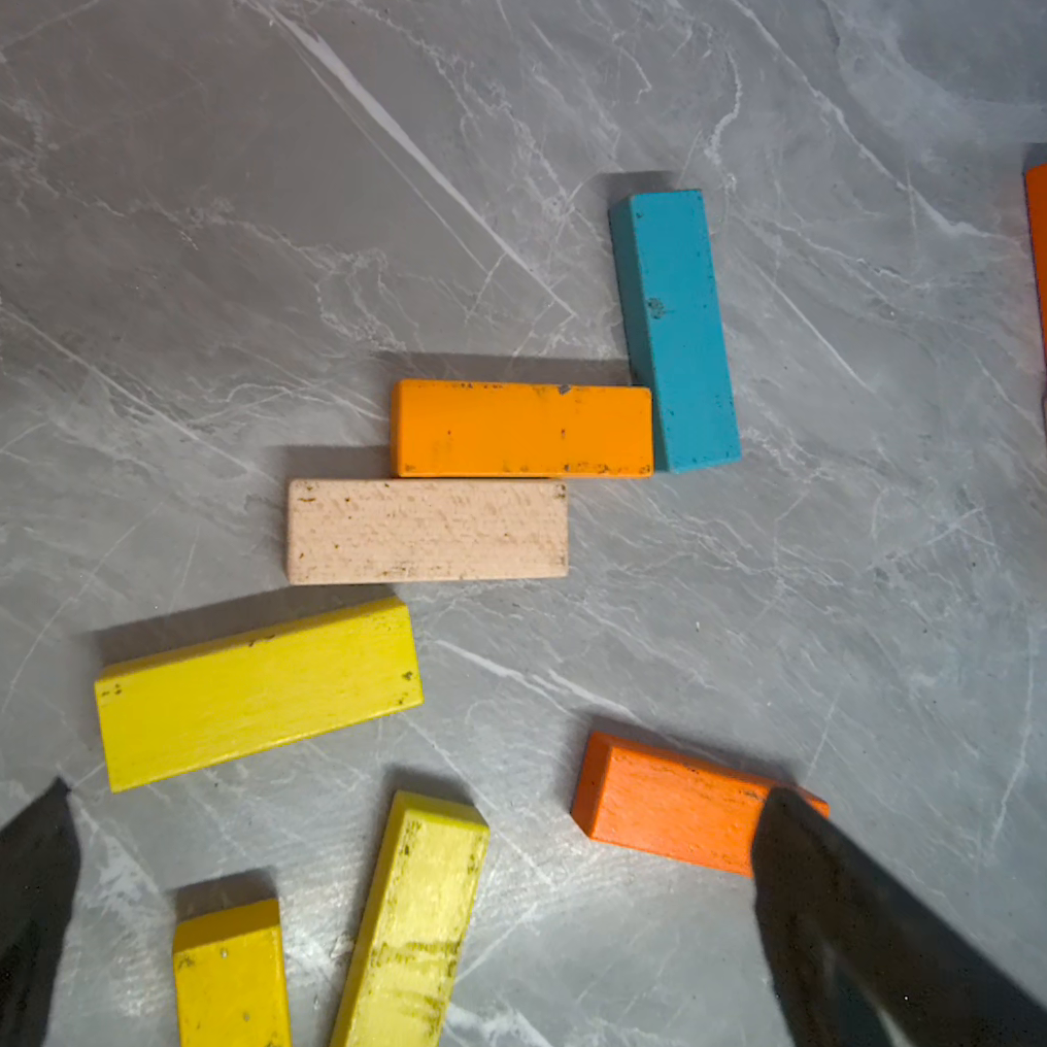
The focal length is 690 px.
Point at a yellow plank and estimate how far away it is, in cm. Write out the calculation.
Location: (233, 1012)
Opposite edges: (176, 992), (284, 982)
Apparent size = sqrt((284 - 176)^2 + (992 - 982)^2) = 108 px
Physical size: about 2.9 cm
Distance = focal length * physical size / apparent size = 690 * 2.9 / 108 = 18.5 cm
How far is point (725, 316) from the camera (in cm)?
25.5
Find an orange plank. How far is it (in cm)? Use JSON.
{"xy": [660, 802], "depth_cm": 22.4}
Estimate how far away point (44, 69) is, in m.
0.203
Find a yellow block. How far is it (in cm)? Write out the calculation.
Location: (240, 695)
Opposite edges: (102, 732), (415, 653)
Apparent size = sqrt((415 - 102)^2 + (732 - 653)^2) = 323 px
Physical size: about 8.7 cm
Distance = focal length * physical size / apparent size = 690 * 8.7 / 323 = 18.6 cm
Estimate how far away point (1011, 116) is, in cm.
29.5
